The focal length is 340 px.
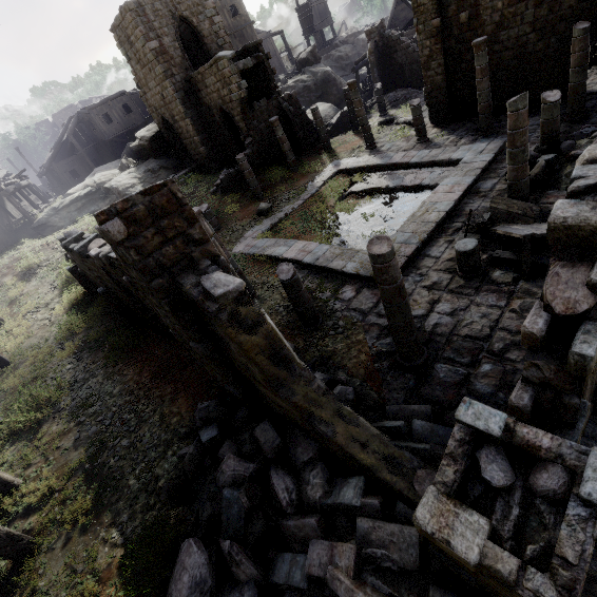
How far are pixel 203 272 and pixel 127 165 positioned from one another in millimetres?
29572

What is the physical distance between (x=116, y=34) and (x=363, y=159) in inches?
768

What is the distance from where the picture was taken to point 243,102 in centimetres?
2084

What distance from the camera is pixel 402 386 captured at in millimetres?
7659

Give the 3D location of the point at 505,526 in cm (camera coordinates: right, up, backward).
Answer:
(205, -226, -328)

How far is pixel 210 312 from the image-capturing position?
534cm

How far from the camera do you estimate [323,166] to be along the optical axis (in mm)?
21604

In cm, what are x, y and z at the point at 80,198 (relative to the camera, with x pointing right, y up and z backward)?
(-1730, 793, -2728)

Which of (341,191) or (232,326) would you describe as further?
(341,191)

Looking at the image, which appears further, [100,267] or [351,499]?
[100,267]

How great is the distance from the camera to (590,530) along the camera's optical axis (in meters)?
2.76

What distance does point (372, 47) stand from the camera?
28.3m

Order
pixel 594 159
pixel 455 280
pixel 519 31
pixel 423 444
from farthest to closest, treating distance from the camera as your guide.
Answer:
pixel 519 31
pixel 455 280
pixel 423 444
pixel 594 159

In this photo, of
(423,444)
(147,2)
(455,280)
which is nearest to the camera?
(423,444)

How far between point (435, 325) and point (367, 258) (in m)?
3.72

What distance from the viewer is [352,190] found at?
1829cm

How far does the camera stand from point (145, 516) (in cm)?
723

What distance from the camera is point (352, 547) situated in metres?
4.70

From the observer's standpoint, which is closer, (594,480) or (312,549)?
(594,480)

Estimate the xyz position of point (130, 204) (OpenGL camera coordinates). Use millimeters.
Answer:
(-2451, 1379, -4993)

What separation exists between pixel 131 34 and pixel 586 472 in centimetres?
3008

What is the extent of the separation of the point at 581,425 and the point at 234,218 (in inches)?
709

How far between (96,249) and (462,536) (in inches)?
368
